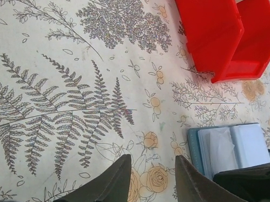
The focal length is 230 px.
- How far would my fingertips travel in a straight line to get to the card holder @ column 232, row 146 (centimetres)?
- 18.7 cm
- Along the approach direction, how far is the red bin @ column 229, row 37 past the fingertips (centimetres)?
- 16.7 cm
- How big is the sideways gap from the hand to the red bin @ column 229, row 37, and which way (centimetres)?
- 8.3 cm to the right
